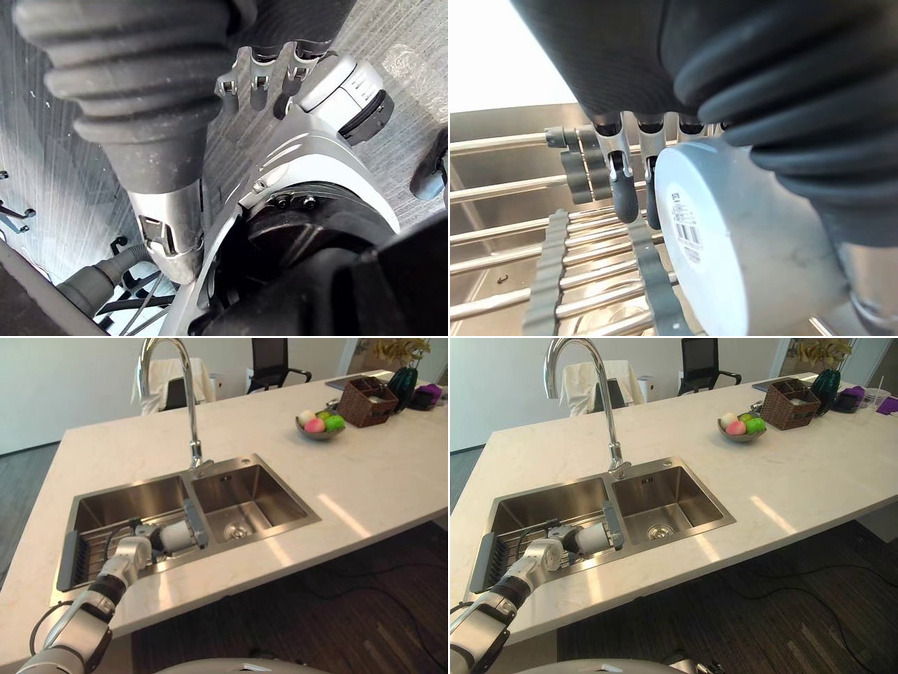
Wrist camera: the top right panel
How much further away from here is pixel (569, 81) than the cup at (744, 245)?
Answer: 21 millimeters
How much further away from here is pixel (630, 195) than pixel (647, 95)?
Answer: 55 millimeters
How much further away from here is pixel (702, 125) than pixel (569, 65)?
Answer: 51 millimeters
